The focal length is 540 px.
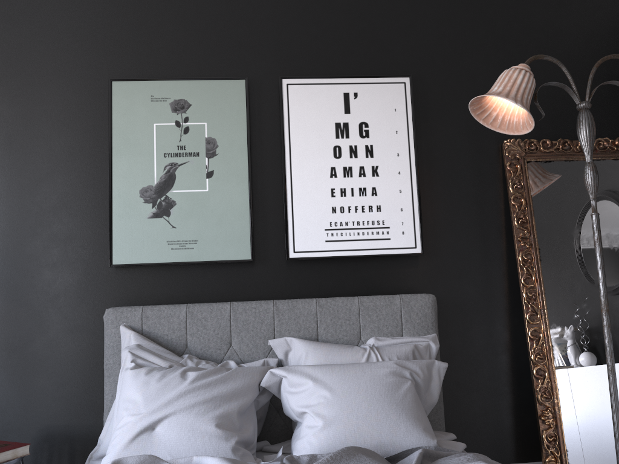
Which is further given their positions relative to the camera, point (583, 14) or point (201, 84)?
point (583, 14)

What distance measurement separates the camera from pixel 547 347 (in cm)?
295

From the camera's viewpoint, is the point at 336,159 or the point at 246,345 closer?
the point at 246,345

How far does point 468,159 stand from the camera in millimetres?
3205

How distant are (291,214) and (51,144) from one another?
142 centimetres

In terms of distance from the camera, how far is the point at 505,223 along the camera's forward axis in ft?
10.4

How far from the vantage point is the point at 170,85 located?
308 centimetres

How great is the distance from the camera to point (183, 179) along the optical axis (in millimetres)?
3020

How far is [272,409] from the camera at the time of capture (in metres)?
2.79

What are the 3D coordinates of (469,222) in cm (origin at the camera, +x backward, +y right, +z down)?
(-316, 94, -12)

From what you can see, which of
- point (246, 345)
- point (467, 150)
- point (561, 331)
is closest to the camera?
point (246, 345)

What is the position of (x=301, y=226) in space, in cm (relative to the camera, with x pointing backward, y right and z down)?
(-304, -4, -9)

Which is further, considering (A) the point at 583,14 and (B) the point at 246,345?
(A) the point at 583,14

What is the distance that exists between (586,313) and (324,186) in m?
1.65

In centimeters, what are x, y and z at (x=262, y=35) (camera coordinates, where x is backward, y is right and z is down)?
(-320, -28, -124)

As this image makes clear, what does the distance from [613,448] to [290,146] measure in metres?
2.42

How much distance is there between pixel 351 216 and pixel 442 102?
911 mm

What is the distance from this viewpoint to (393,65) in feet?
10.6

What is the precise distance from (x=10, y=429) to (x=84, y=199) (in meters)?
1.29

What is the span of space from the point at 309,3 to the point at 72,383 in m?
2.58

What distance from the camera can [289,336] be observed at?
2838 millimetres

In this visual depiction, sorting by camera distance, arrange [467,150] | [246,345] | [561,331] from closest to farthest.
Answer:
[246,345], [561,331], [467,150]

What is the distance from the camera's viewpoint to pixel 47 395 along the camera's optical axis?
9.46 ft
